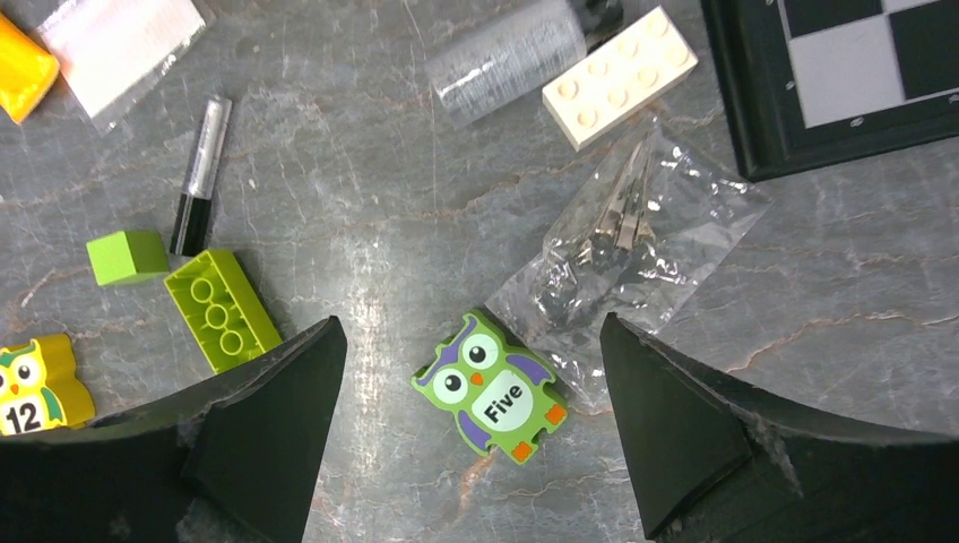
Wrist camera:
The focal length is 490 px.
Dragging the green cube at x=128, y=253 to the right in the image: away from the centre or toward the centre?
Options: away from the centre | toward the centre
toward the centre
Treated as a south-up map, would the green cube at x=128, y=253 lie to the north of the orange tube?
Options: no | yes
yes
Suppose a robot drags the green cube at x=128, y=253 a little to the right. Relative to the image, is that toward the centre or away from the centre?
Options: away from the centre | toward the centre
toward the centre
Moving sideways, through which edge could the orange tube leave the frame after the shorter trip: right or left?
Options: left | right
left
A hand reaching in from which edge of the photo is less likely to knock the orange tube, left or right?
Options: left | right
right
